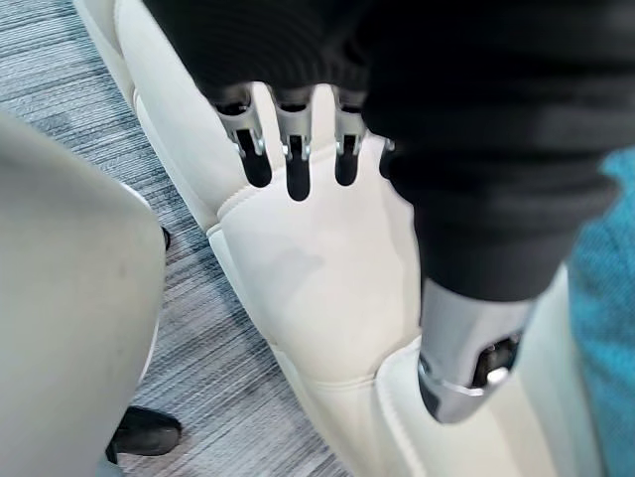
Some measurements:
> i need the depth for the point at 224,320
57.4 cm.
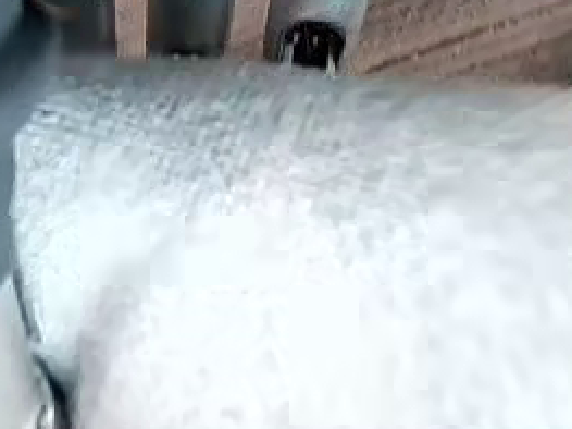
> i need the depth for the point at 101,362
8.1 cm.
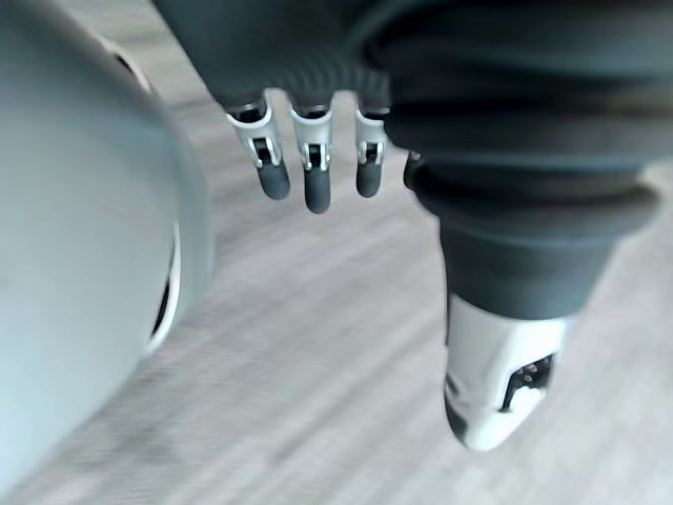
> i need the depth for the point at 376,33
8.4 cm.
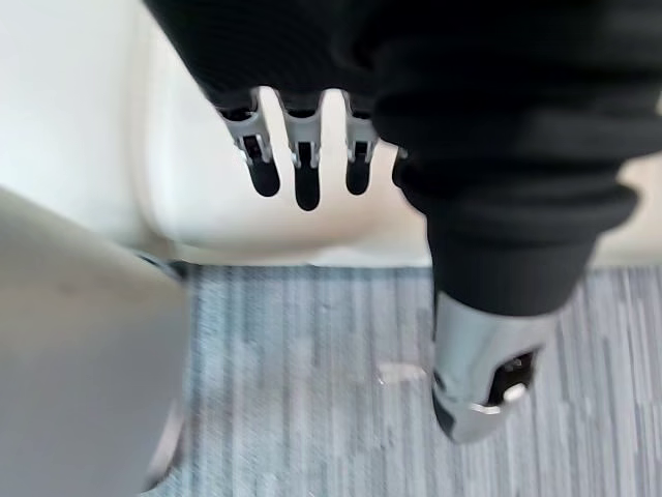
> i need the depth for the point at 85,70
15.9 cm.
